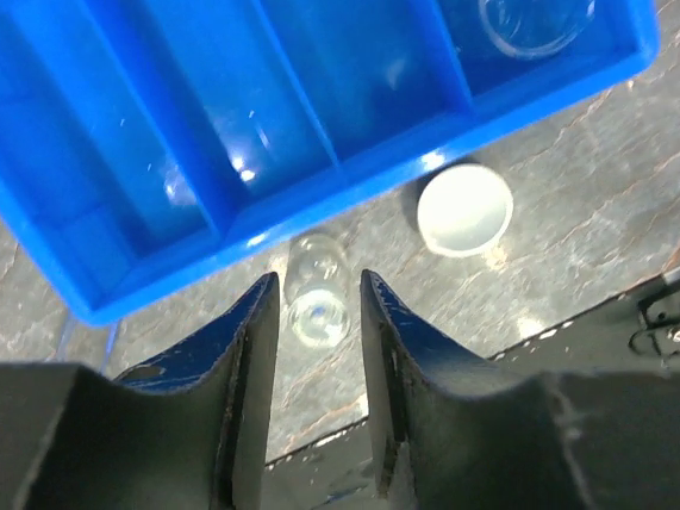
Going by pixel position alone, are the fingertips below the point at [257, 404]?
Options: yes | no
no
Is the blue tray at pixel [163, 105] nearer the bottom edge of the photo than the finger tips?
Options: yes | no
no
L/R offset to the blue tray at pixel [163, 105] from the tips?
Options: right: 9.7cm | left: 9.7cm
left: 9.7cm
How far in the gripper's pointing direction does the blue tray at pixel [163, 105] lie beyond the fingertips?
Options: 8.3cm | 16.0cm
16.0cm
